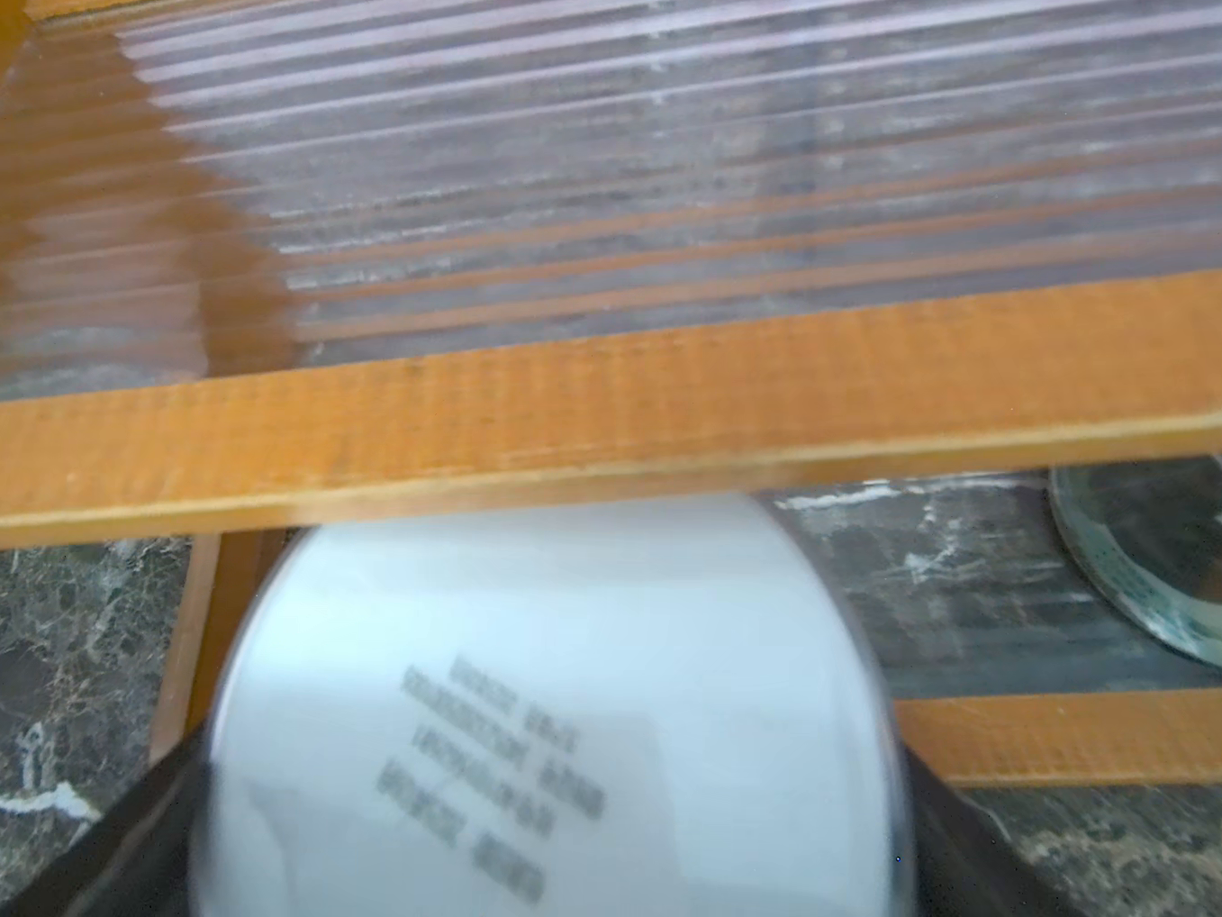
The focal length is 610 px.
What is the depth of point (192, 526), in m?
0.082
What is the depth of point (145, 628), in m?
0.238
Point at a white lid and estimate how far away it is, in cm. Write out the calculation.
Position in the image: (561, 711)
Opposite edges: (217, 708), (887, 708)
Size in pixels = 887 - 217 = 670 px
Real size ~ 7.8 cm
Depth = focal length * real size / size in pixels = 610 * 7.8 / 670 = 7.1 cm
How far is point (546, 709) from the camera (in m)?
0.070
